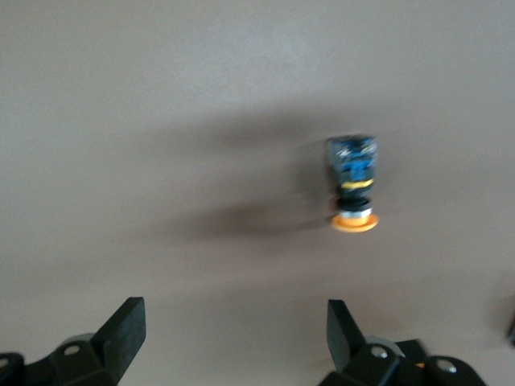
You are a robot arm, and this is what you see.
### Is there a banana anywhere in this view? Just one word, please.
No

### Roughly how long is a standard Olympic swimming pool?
50 metres

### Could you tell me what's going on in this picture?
A slightly blurry view shows two black gripper fingers at the bottom edge and a small blue and black object with an orange-yellow round end on a plain greyish surface.

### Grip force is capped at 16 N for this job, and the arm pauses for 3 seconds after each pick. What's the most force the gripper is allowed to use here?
The grip force is capped at 16 N.

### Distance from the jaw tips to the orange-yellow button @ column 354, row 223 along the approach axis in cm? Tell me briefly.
Roughly 11.0 cm.

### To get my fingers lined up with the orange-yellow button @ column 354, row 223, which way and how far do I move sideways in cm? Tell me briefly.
9.5 cm to the right, more or less.

